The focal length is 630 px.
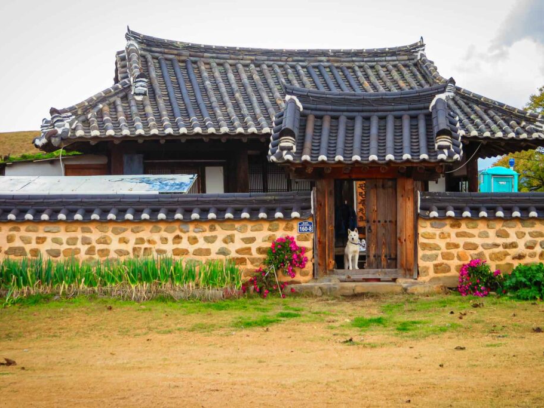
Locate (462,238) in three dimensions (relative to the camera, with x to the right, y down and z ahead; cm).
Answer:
(345, 62, 1130)

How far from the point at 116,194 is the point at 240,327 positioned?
384 cm

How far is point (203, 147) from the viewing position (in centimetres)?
1405

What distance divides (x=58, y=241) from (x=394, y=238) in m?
6.10

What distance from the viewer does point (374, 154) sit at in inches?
423

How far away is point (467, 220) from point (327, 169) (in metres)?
2.71

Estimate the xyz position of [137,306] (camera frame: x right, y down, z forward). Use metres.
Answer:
(-2.10, 1.61, 9.84)

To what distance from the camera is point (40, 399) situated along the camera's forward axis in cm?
558

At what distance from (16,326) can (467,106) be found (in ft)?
36.3

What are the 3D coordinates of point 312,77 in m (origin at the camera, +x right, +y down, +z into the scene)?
(1.06, -3.29, 16.34)

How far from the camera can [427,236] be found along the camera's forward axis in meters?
11.2

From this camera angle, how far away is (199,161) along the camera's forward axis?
48.1 feet

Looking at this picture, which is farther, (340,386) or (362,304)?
(362,304)

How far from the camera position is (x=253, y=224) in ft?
36.7

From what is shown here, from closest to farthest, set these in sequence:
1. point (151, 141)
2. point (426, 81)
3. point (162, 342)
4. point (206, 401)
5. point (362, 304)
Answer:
point (206, 401) → point (162, 342) → point (362, 304) → point (151, 141) → point (426, 81)

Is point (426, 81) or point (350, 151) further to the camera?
point (426, 81)

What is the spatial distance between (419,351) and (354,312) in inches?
94.3

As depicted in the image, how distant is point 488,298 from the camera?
10.5 metres

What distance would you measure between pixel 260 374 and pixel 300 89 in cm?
682

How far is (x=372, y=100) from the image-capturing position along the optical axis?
39.1 feet

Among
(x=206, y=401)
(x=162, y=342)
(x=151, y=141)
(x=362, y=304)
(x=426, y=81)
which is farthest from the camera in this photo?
(x=426, y=81)

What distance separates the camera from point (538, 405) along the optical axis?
17.4 ft

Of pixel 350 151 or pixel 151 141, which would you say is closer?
pixel 350 151
